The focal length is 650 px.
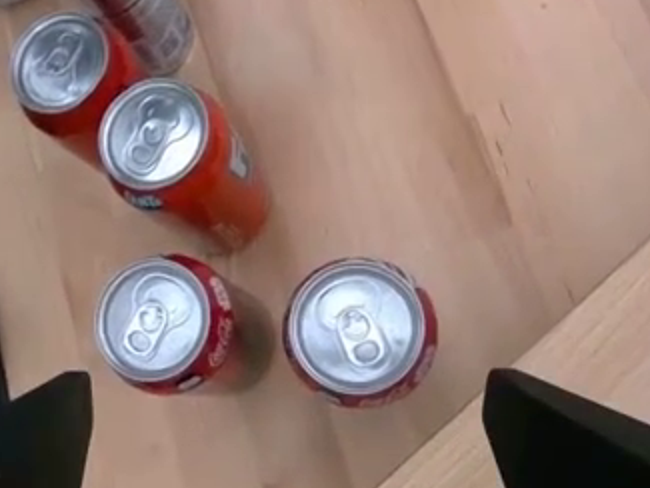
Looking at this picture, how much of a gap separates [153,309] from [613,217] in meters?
0.262

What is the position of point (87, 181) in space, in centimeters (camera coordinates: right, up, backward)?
(-16.4, 4.3, -43.0)

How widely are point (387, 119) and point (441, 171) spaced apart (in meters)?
0.047

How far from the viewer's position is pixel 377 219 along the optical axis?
0.401 metres

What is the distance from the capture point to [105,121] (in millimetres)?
300

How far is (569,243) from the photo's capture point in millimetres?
385

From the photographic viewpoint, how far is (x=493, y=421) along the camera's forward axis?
4.28 inches

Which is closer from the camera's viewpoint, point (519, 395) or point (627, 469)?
point (627, 469)

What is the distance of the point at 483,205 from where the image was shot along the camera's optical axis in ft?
1.297

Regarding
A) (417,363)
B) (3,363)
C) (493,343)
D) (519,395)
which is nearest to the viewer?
(519,395)

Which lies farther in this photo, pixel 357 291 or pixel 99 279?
pixel 99 279

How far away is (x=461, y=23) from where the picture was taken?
423 mm

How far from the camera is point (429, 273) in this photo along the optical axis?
1.279 feet

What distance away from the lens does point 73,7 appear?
0.462 metres

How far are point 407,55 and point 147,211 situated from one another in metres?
0.204

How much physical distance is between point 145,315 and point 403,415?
16.9cm

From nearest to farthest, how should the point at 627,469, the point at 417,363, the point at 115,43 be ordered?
the point at 627,469, the point at 417,363, the point at 115,43

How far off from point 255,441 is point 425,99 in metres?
0.232

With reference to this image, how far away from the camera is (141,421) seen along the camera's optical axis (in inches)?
15.24

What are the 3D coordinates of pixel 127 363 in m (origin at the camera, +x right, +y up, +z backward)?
(-0.087, -0.052, -0.272)

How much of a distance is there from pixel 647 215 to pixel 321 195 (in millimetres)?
181

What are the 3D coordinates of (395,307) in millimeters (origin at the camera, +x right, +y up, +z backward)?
(27, -26, -266)
